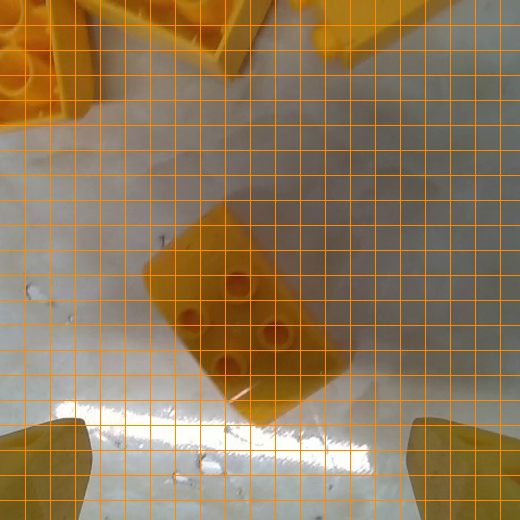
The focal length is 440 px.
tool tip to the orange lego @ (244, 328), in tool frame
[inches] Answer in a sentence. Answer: Move 0.0 in to the left, 0.3 in up and 1.2 in forward.
